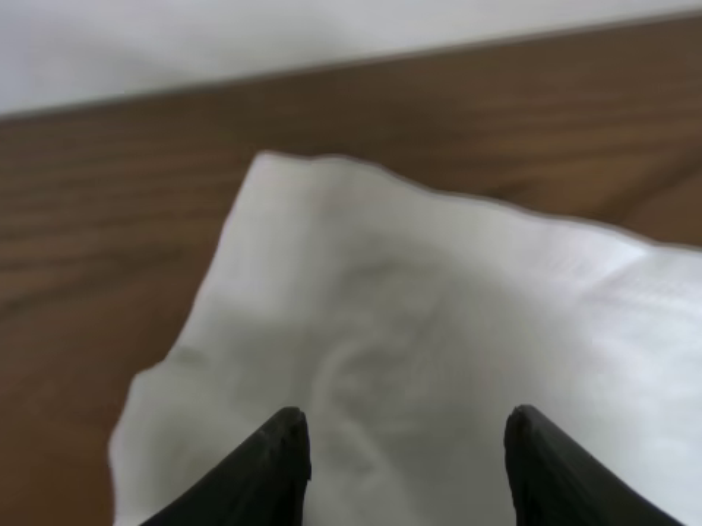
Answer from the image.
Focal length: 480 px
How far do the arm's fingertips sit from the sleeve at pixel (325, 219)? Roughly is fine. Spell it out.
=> three inches
